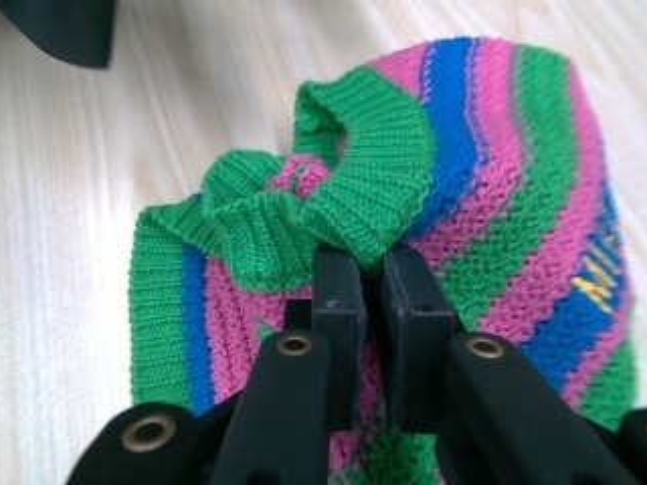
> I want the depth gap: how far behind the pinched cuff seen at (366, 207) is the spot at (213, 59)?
9.1 cm
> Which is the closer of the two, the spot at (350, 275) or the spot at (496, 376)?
the spot at (496, 376)
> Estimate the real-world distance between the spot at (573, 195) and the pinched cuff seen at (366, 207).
4.8 cm
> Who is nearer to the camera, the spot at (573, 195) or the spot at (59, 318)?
the spot at (573, 195)
